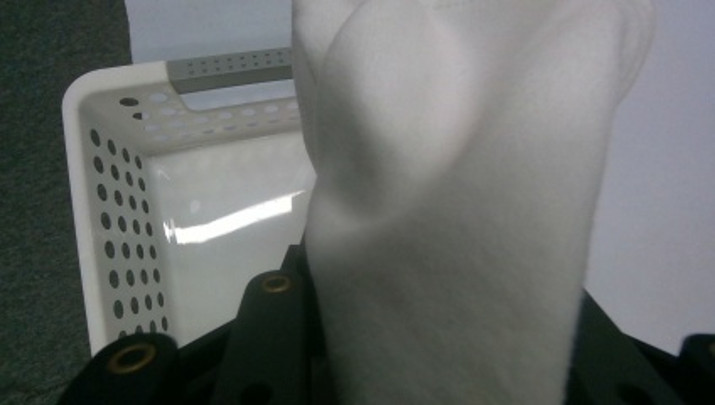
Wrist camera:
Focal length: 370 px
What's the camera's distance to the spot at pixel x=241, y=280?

0.238 m

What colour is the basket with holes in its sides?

The basket is white.

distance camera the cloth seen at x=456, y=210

0.063 m

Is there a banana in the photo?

No, there isn't one.

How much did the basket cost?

The photo can't tell me that.

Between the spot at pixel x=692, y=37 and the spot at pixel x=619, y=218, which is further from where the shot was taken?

the spot at pixel x=692, y=37

